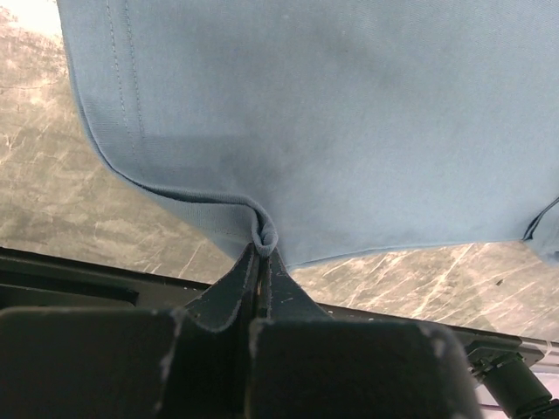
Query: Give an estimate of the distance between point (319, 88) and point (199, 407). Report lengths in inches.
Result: 6.1
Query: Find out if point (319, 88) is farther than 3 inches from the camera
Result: yep
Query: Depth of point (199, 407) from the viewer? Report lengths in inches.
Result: 1.9
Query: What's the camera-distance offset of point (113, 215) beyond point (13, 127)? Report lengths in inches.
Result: 1.6
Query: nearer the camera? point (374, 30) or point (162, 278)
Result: point (374, 30)
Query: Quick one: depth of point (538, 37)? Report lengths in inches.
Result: 7.4
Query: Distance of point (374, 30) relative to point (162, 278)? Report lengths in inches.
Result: 7.4
